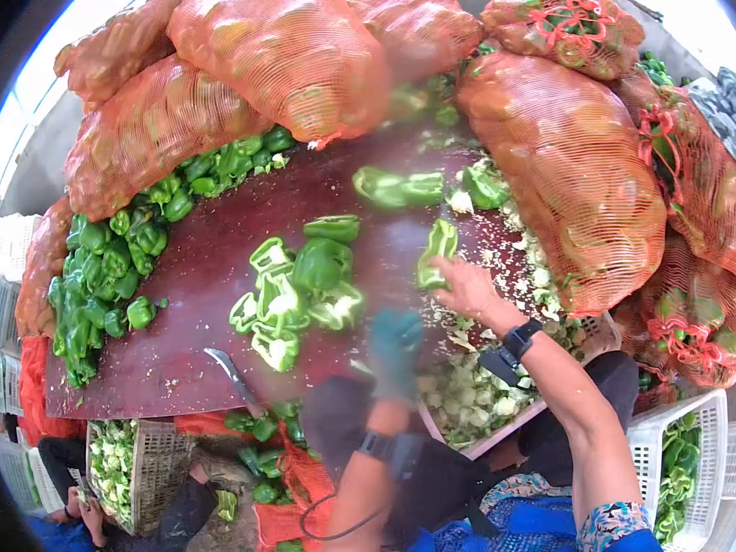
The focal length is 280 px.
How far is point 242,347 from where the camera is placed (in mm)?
523

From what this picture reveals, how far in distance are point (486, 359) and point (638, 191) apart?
0.411 m

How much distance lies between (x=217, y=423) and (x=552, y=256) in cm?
99.3

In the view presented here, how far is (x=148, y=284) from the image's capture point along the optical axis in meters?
0.635

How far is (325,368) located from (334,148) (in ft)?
1.902

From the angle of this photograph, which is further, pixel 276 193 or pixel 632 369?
pixel 276 193

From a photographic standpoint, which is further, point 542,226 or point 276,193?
point 276,193

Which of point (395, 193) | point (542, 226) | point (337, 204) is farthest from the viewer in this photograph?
point (337, 204)

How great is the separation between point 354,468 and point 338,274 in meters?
0.324

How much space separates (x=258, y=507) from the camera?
1.956 ft

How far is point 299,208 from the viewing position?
2.142 ft

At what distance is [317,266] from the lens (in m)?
0.476

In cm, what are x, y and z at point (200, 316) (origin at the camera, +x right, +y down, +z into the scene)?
(-38.8, 8.8, 56.8)

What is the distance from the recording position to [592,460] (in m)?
0.177

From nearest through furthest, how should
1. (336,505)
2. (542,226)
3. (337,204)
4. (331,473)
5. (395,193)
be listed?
1. (336,505)
2. (331,473)
3. (542,226)
4. (395,193)
5. (337,204)

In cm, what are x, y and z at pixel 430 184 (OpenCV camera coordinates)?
(13.3, -20.2, 58.9)

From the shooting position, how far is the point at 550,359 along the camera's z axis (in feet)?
0.929

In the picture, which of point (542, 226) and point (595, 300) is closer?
point (595, 300)

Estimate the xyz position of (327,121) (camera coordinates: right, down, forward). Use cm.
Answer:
(-5.9, -21.2, 34.7)

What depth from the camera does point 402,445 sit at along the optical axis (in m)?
0.306

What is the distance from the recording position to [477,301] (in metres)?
0.391

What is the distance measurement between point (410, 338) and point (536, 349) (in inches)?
8.12

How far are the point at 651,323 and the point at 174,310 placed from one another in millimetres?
1159
